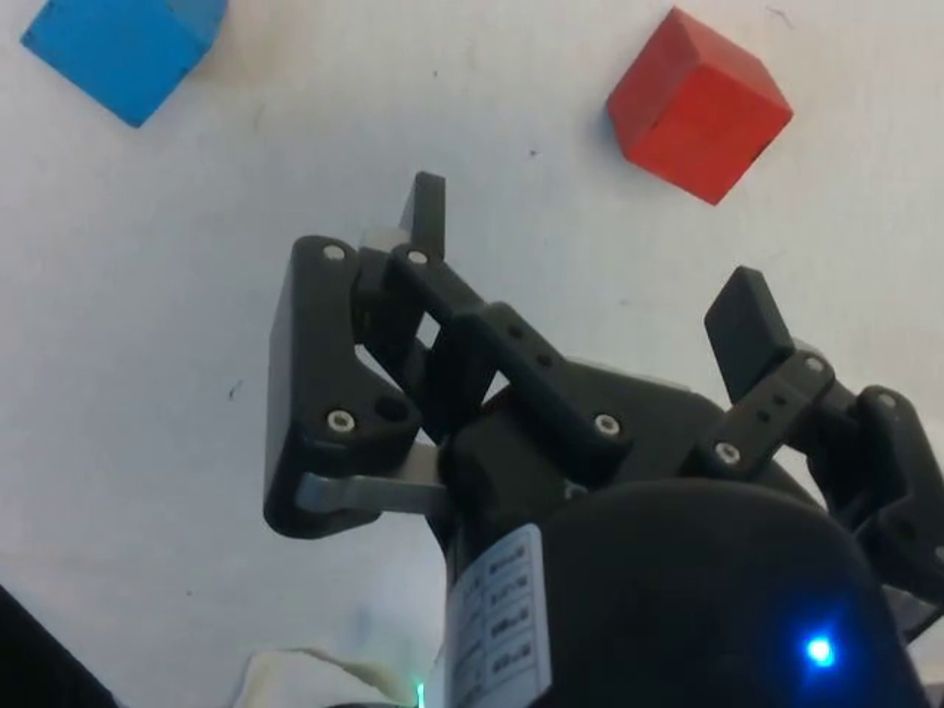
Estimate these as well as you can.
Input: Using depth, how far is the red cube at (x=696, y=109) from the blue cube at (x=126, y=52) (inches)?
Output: 8.4 inches or so.
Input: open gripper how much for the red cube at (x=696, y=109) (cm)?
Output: Probably around 6.8 centimetres.
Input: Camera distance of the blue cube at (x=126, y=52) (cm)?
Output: It's about 32.8 centimetres away.
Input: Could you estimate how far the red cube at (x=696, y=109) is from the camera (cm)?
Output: The depth is 35.2 centimetres.
